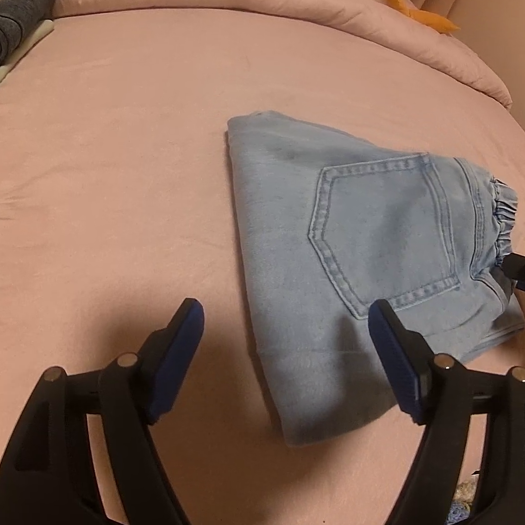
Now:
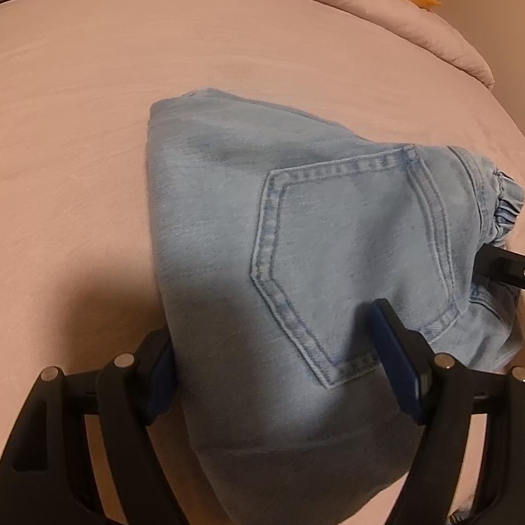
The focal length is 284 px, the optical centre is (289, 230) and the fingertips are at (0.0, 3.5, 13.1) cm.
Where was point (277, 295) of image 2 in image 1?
[326, 250]
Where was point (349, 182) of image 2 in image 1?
[380, 177]
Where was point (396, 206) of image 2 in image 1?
[413, 195]
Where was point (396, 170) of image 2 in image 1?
[414, 170]
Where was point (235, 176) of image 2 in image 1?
[299, 170]
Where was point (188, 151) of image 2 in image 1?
[266, 153]
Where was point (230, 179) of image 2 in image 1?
[296, 172]
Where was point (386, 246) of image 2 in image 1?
[405, 222]
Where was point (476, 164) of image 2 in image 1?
[473, 172]
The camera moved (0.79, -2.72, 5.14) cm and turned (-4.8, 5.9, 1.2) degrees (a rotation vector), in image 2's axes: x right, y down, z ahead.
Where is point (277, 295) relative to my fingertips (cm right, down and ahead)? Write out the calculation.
In image 1: (326, 250)
Lens distortion: small
Corrected for the turn = (326, 250) rotated by (4.8, -5.9, -1.2) degrees = (297, 226)
Parallax in y = 226 - 295 = -69 px
Pixels from centre = 226 - 230 = -4 px
Depth = (focal length * move down - pixels from centre * move ahead) / parallax = (284 * (-2.72) - (-4) * 5.14) / (-69) = (-772.48 - (-20.56)) / (-69) = -751.92 / (-69) = 10.9 cm
Right of the camera = (x - centre x) * depth / focal length = (277 - 289) * 10.9 / 284 = -0.5 cm
Down from the camera = (y - centre y) * depth / focal length = (295 - 230) * 10.9 / 284 = 2.5 cm
From the fingertips = (right, down, depth) - fingertips = (-0.5, 2.5, 10.9) - (0.0, 3.5, 13.1) = (-0.5, -1.0, -2.2) cm
Between the fingers? maybe
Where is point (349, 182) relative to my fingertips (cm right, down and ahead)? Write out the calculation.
In image 1: (380, 177)
Lens distortion: small
Corrected for the turn = (380, 177) rotated by (4.8, -5.9, -1.2) degrees = (349, 152)
Parallax in y = 152 - 182 = -30 px
Pixels from centre = 152 - 230 = -78 px
Depth = (focal length * move down - pixels from centre * move ahead) / parallax = (284 * (-2.72) - (-78) * 5.14) / (-30) = (-772.48 - (-400.92)) / (-30) = -371.56 / (-30) = 12.4 cm
Right of the camera = (x - centre x) * depth / focal length = (349 - 289) * 12.4 / 284 = 2.6 cm
Down from the camera = (y - centre y) * depth / focal length = (182 - 230) * 12.4 / 284 = -2.1 cm
From the fingertips = (right, down, depth) - fingertips = (2.6, -2.1, 12.4) - (0.0, 3.5, 13.1) = (2.6, -5.6, -0.7) cm
Between the fingers? no
